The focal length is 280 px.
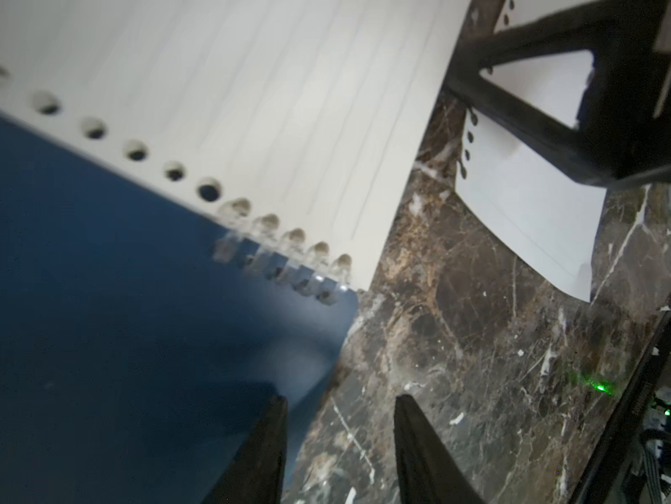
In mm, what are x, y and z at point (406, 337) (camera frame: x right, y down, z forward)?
(32, 36, 126)

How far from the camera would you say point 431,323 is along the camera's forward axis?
0.132m

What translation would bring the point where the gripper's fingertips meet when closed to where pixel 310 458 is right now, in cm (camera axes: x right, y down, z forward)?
(-1.1, 2.3, 1.2)

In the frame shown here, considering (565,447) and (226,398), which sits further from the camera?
(565,447)

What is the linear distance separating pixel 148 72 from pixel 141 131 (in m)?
0.015

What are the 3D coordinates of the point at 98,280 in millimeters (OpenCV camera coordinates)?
(-62, 7, 75)

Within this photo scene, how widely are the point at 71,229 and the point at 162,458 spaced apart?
0.215 feet

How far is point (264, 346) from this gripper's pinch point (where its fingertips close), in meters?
0.033

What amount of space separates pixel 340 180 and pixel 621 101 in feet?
0.366

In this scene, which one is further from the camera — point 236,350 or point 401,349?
point 401,349

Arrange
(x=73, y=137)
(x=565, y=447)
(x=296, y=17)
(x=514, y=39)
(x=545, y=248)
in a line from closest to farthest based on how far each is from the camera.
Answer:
(x=73, y=137) < (x=296, y=17) < (x=514, y=39) < (x=545, y=248) < (x=565, y=447)

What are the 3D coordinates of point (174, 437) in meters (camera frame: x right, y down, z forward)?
(-0.048, 0.052, 0.086)

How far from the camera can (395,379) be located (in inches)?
4.88

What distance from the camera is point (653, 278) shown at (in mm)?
251

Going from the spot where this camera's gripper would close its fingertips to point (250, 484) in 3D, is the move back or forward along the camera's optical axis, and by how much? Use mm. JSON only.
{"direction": "back", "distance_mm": 33}

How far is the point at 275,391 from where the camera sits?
3.90 inches

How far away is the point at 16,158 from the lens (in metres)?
0.068

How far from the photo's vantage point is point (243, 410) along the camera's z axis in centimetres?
9.4

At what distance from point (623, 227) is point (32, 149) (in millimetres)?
335

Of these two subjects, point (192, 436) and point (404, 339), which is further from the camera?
point (404, 339)

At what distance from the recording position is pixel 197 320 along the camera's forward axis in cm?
8.6

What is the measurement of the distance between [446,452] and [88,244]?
0.104m

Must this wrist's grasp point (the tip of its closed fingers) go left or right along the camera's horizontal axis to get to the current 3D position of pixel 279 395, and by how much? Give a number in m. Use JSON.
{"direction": "left", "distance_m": 0.021}

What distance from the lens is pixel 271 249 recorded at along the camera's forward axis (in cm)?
9.4

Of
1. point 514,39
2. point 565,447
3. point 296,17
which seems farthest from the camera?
point 565,447

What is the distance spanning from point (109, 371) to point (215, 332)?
27 millimetres

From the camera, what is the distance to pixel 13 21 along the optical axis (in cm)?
6.7
